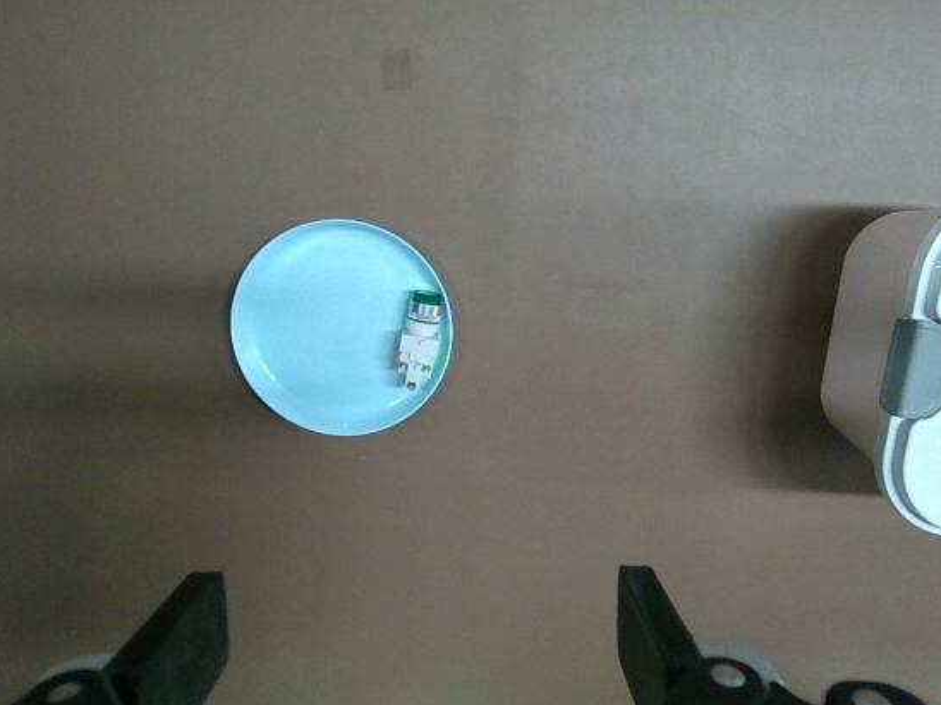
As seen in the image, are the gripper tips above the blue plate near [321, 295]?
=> nope
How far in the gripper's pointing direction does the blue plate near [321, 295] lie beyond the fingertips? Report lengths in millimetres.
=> approx. 405 mm
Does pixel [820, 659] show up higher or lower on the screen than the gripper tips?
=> lower
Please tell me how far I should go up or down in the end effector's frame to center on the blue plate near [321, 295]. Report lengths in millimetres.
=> 58 mm up
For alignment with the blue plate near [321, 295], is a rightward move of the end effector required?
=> nope
